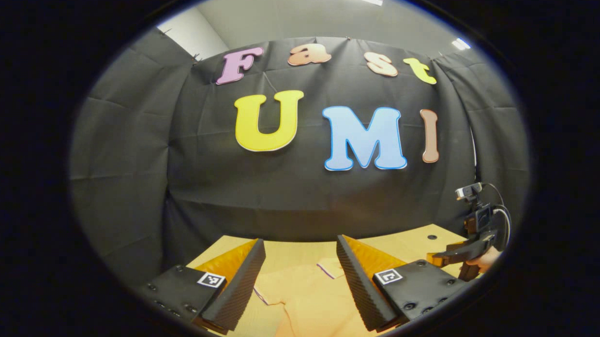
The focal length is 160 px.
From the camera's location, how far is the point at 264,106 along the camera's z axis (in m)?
0.772

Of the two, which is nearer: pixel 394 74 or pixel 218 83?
pixel 394 74

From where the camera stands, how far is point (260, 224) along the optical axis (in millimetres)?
682

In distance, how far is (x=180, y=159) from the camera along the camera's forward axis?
743mm

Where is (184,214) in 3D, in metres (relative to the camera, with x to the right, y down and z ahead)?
(-0.705, 0.319, 0.712)

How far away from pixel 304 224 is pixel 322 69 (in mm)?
978

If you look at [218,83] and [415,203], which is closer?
[415,203]

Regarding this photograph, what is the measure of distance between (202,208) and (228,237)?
233mm

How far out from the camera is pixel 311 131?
0.703 m

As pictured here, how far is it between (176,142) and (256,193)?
2.253 feet

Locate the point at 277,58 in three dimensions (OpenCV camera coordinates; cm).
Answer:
(-15.3, -86.5, 80.2)

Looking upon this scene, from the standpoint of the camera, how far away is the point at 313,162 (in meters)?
0.680

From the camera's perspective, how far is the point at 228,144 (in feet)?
2.394

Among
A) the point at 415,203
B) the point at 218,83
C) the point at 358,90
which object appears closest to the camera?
the point at 415,203

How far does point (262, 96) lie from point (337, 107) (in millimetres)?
415

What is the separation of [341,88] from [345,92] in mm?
37

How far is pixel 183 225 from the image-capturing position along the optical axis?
712 millimetres

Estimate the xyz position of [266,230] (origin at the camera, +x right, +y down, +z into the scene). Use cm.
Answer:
(-16.0, 34.1, 68.0)

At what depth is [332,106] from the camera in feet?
2.356

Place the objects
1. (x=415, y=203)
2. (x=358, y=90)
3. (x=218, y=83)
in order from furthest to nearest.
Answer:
(x=218, y=83) → (x=358, y=90) → (x=415, y=203)

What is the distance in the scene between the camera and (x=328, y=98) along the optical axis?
28.65 inches

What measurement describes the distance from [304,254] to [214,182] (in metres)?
0.583

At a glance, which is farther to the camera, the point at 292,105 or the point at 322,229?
the point at 292,105
